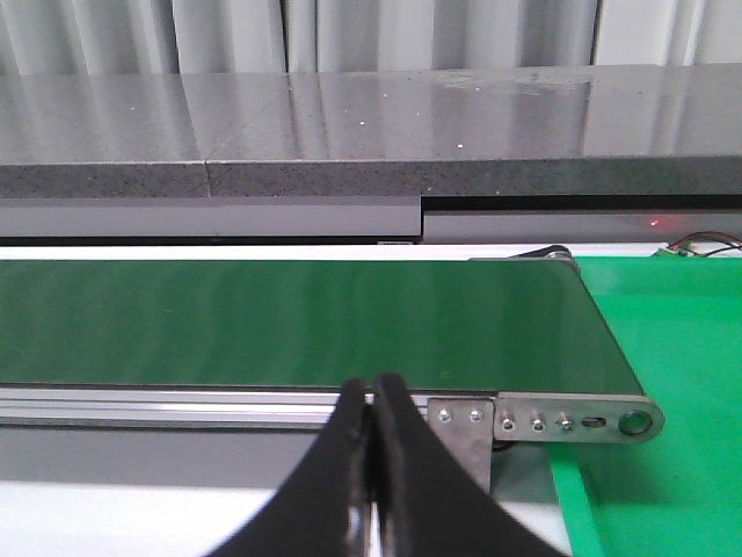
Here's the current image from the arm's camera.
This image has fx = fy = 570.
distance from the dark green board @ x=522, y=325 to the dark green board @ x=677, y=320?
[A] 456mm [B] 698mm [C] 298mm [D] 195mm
D
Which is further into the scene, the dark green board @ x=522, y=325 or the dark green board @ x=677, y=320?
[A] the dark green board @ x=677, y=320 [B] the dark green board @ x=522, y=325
A
